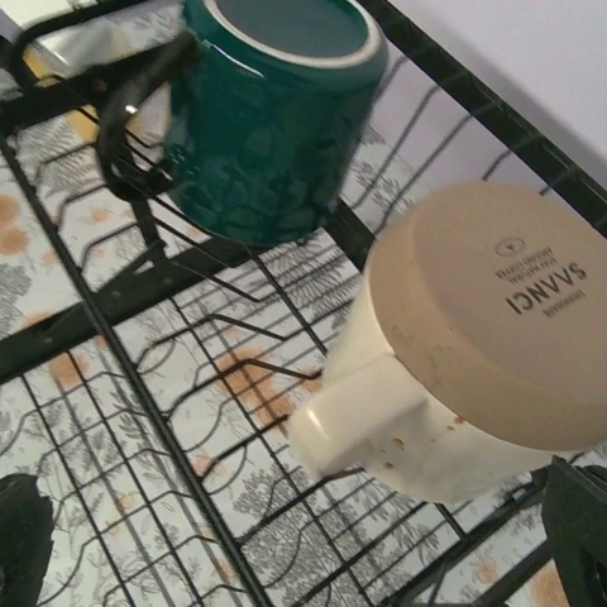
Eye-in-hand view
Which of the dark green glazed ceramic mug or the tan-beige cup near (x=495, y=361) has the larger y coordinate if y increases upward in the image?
the dark green glazed ceramic mug
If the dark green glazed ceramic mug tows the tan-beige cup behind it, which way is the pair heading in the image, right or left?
left
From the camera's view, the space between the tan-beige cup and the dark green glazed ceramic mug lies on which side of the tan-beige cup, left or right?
left
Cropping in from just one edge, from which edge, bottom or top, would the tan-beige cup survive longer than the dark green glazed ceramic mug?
top
